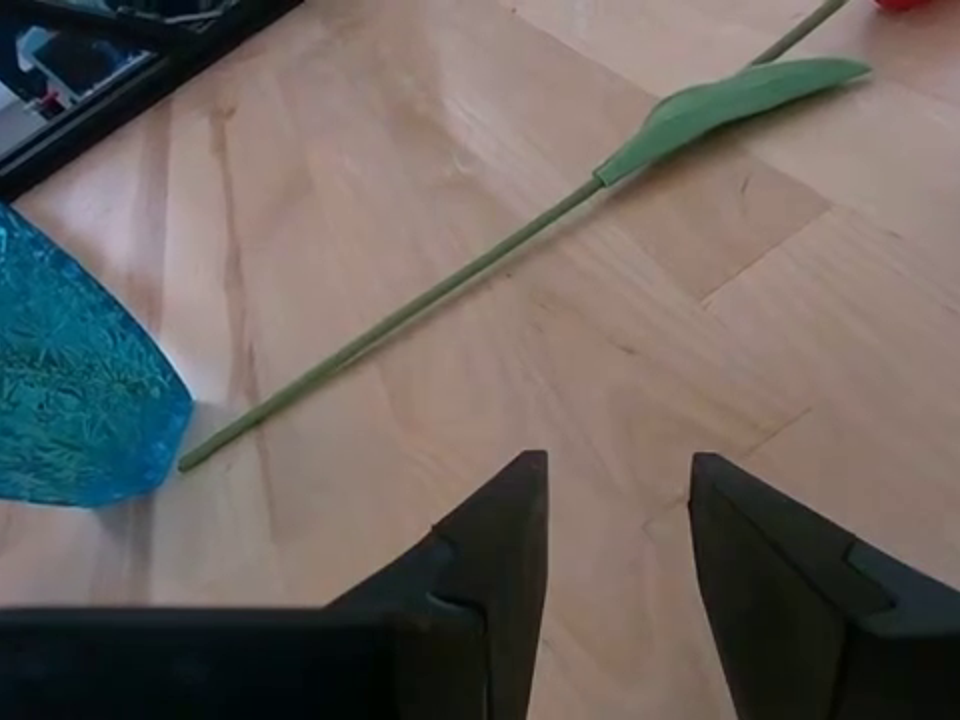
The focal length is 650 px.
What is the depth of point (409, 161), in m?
0.30
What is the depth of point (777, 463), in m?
0.14
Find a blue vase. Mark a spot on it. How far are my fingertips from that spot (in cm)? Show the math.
Where the fingertips would meet: at (622, 475), depth ≈ 10.9 cm
Blue vase: at (55, 399), depth ≈ 19.7 cm
Forward = object depth - fingertip depth = 19.7 - 10.9 = 8.8 cm
Right of the fingertips ≈ -16.6 cm
Down from the fingertips ≈ -0.8 cm
Distance = sqrt(forward^2 + right^2 + down^2) = sqrt(8.8^2 + (-16.6)^2 + (-0.8)^2) = 18.8 cm
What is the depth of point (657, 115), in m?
0.22
